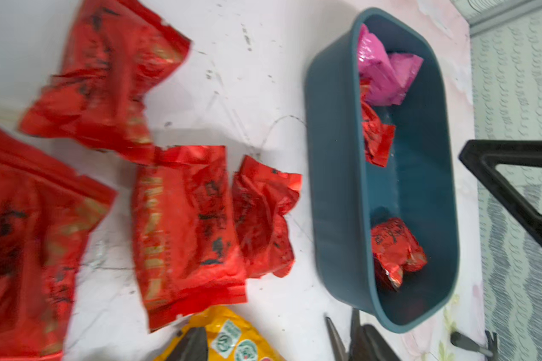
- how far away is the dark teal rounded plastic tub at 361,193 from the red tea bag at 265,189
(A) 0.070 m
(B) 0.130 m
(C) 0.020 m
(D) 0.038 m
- A
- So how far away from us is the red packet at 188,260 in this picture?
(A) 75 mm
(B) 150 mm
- B
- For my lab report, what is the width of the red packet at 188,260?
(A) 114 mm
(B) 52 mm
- B
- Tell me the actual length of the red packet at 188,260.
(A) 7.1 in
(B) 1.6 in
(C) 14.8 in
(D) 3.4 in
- D
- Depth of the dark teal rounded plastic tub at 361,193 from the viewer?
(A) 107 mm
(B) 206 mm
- B
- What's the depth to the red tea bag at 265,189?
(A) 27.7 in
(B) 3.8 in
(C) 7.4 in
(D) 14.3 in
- C
